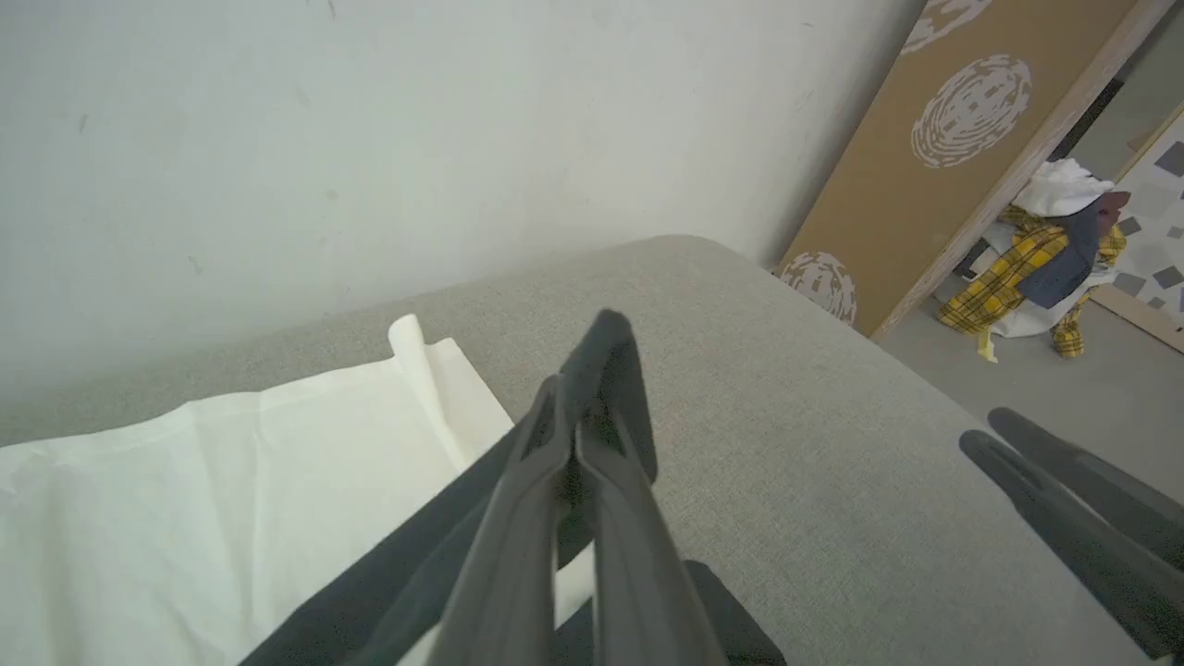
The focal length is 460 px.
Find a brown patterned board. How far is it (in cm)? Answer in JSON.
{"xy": [963, 148], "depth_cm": 71.7}
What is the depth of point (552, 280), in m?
0.46
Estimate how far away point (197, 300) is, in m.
0.41
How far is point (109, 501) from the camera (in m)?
0.22
